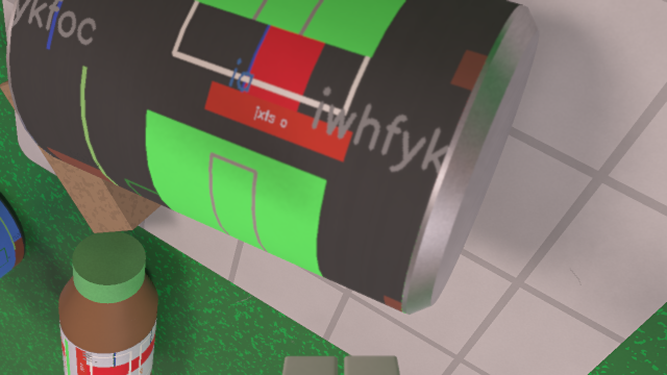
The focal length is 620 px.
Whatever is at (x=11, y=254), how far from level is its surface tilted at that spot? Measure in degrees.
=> 89
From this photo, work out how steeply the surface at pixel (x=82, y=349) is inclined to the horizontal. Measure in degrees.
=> 9
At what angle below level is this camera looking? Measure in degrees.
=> 46
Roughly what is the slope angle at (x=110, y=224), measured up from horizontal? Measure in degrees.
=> 0
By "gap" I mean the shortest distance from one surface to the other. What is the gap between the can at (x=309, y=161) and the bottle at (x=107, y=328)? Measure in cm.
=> 8.8
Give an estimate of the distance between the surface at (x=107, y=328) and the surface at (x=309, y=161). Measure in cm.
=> 19.4
